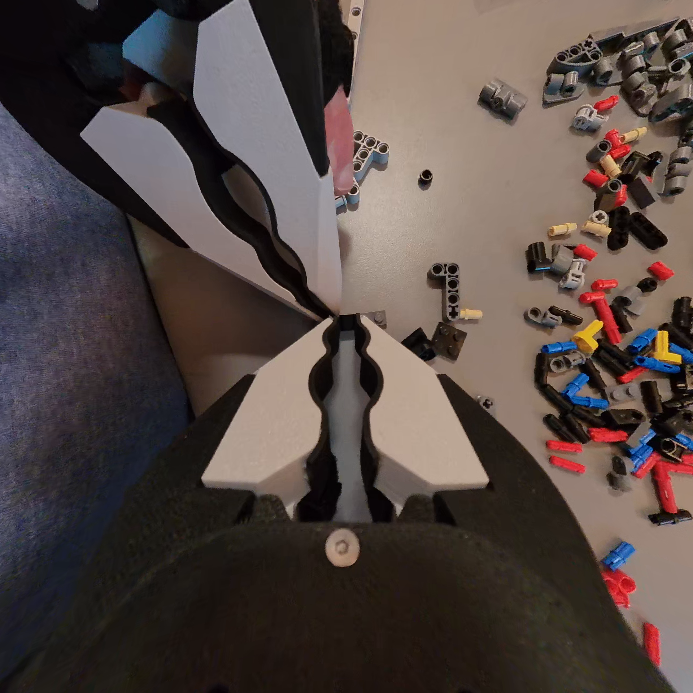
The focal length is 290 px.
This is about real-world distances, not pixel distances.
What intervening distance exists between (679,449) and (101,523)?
0.842 feet

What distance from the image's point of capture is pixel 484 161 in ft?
0.547

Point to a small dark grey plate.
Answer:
[380,318]

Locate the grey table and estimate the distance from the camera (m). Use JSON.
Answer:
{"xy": [412, 94], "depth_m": 0.173}

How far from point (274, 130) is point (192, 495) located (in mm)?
97

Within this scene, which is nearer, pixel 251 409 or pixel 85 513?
pixel 251 409

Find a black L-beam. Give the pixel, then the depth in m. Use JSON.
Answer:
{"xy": [448, 292], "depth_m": 0.155}

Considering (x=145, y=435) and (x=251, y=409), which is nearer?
(x=251, y=409)

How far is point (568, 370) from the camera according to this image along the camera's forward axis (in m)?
0.153

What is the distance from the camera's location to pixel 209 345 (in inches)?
6.42

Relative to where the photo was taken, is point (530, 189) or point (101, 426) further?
point (530, 189)

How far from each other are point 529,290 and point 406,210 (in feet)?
0.265

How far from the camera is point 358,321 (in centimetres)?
12.4

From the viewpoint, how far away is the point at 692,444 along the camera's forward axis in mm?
140

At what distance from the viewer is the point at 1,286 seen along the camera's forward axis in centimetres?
10.2

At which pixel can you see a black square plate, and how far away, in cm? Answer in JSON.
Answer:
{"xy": [448, 339], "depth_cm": 15.4}

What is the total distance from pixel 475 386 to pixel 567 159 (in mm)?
139

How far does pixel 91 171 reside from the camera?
9.4 centimetres

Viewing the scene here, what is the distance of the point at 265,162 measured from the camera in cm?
9.0

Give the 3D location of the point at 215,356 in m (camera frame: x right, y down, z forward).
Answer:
(-0.073, 0.006, 0.162)

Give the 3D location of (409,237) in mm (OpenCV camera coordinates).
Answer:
(36, -62, 164)
